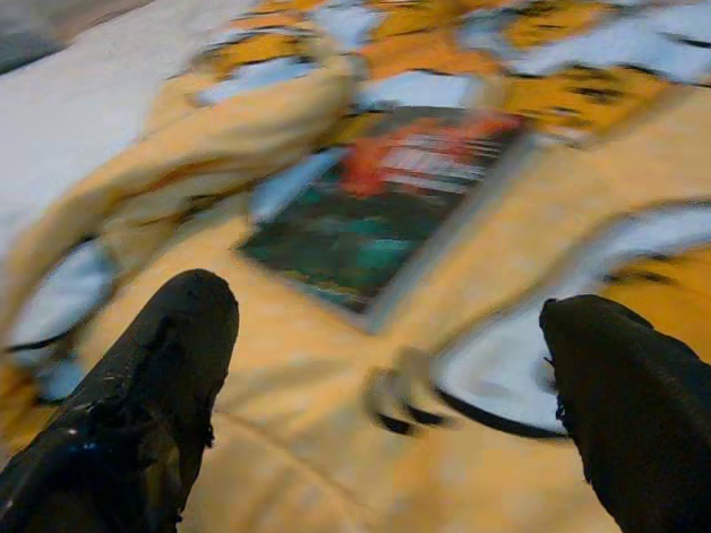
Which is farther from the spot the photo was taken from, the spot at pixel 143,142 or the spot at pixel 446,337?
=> the spot at pixel 143,142
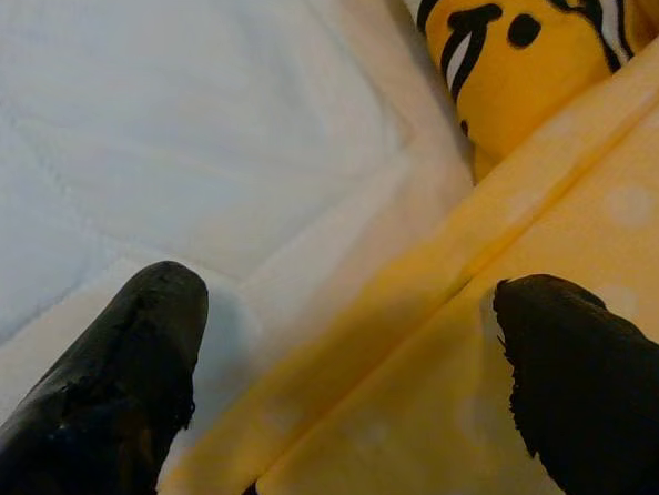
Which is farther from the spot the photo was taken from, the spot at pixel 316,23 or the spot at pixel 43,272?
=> the spot at pixel 316,23
